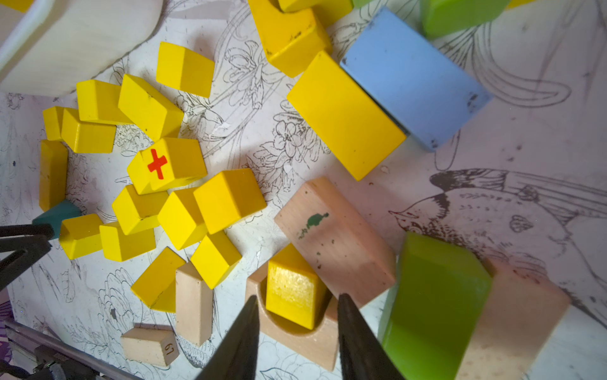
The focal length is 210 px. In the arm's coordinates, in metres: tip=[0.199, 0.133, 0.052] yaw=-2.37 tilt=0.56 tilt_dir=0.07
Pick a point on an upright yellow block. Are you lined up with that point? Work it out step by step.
Upright yellow block: at (292, 286)
Where the gripper would land: (314, 287)
Error right in the image ≈ -0.013 m
Error up in the image ≈ -0.003 m
Image right, in the arm's axes = (cos(yaw), sin(yaw)) = (cos(-2.37), sin(-2.37)) = (-0.717, -0.697)
Image up, in the arm's axes = (-sin(yaw), cos(yaw)) = (0.697, -0.717)
Move = error right × image right + error up × image up = -0.013 × (-0.717, -0.697) + (-0.003) × (0.697, -0.717) = (0.007, 0.011) m
Goal = tip + move = (0.199, 0.133) + (0.007, 0.011) = (0.206, 0.144) m
Length of the move = √(0.007² + 0.011²) = 0.013 m
Lined up (within 0.02 m)? 0.013 < 0.02, so yes
